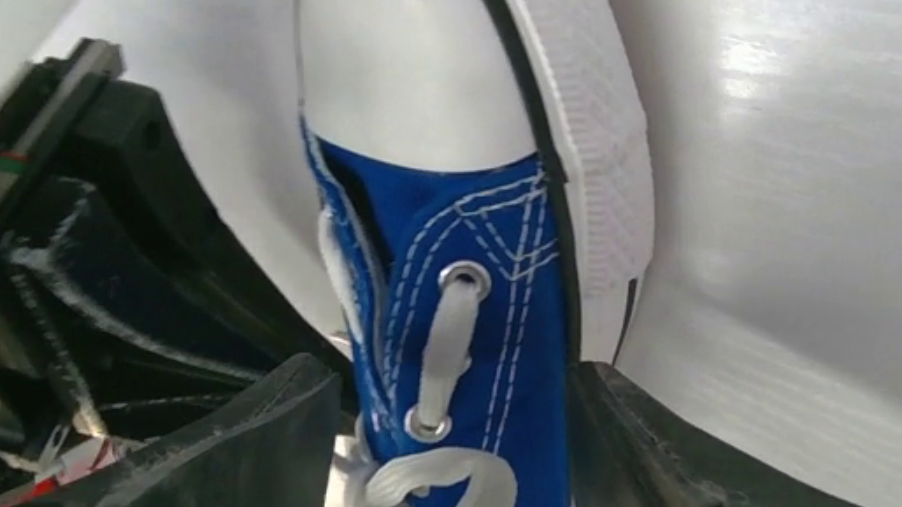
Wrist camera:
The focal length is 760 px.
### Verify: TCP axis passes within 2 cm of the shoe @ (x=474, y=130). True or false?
False.

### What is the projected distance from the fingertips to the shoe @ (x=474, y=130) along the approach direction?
2.4 cm.

